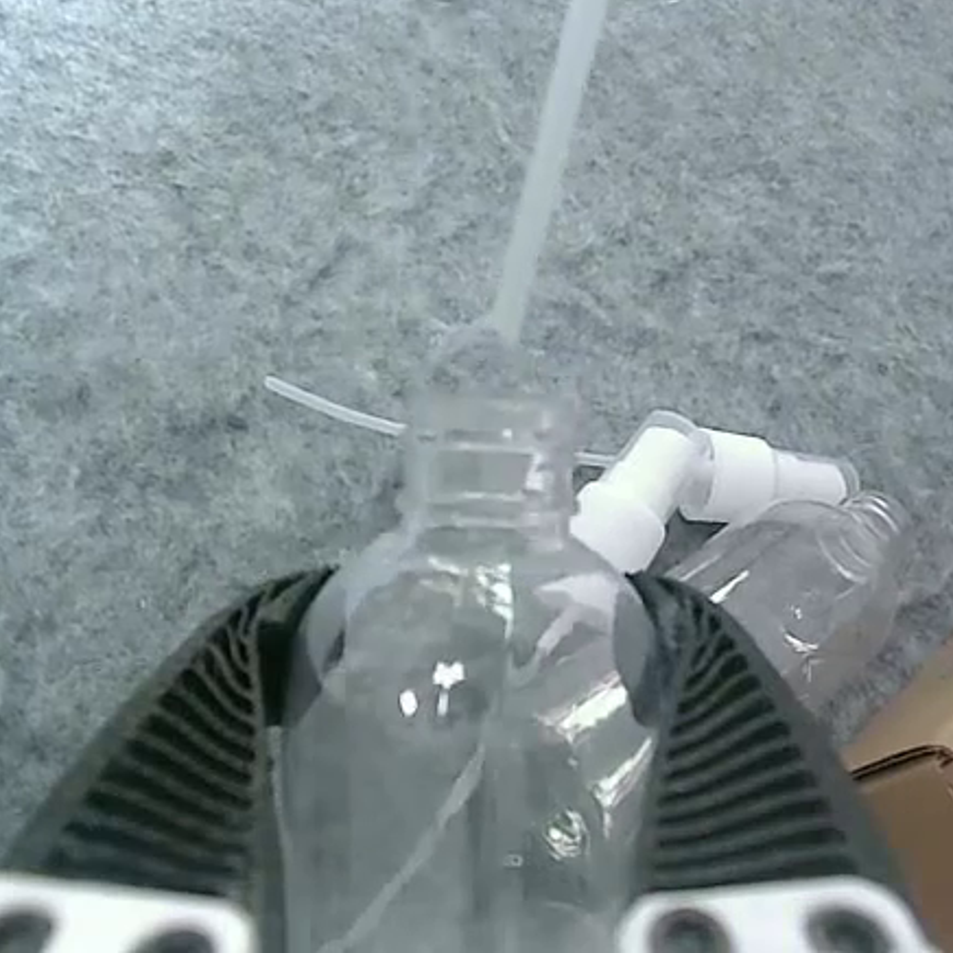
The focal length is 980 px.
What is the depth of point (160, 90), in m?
0.276
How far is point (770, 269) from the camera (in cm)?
31.4
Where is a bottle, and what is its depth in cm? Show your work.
Pixel: (805, 575)
Endpoints: (761, 518), (887, 636)
Size in the image = sqrt((887 - 761)^2 + (636 - 518)^2) = 173 px
Physical size ≈ 4.4 cm
Depth = focal length * physical size / size in the image = 980 * 4.4 / 173 = 24.9 cm
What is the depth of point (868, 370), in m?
0.305
